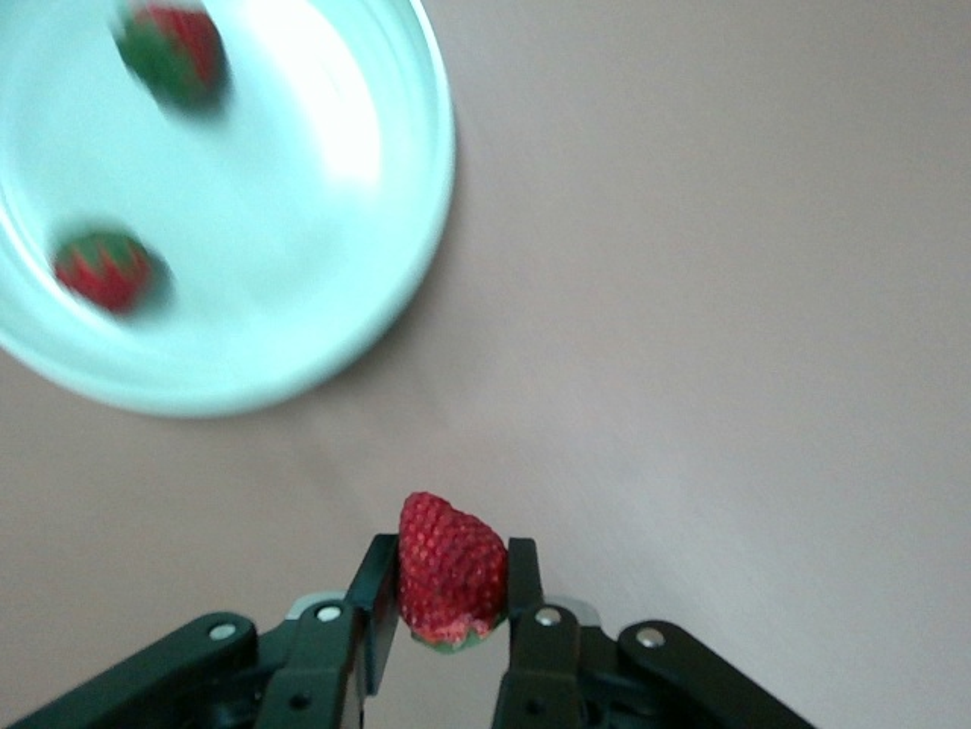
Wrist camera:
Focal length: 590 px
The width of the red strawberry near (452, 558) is 1.0 in.
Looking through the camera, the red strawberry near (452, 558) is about 5.6 in away.
